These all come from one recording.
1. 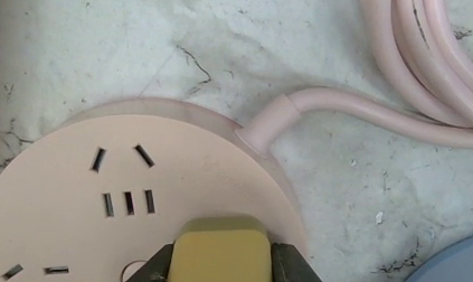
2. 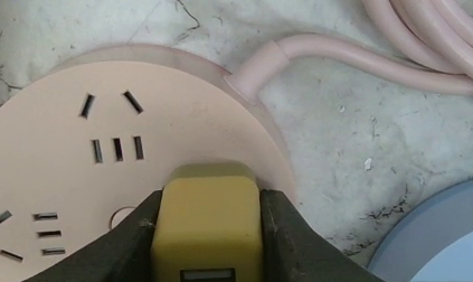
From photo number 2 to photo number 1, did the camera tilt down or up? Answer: up
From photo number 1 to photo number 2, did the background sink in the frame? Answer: no
